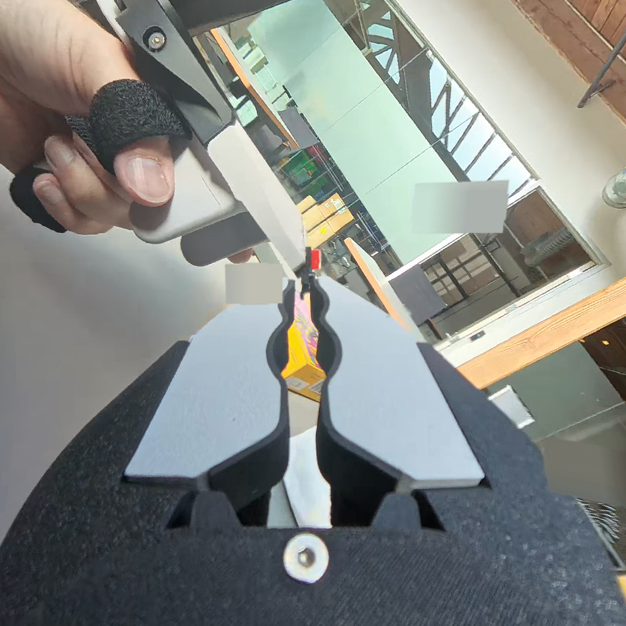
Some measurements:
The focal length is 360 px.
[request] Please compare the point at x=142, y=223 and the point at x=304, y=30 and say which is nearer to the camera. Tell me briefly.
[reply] Closer: the point at x=142, y=223
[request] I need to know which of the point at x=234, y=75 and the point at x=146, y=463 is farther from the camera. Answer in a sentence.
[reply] The point at x=234, y=75 lies farther out.
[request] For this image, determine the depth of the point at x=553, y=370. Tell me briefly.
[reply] Depth: 348.4 cm.
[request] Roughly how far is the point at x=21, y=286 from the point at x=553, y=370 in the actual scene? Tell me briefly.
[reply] Best guess: 413.3 cm.
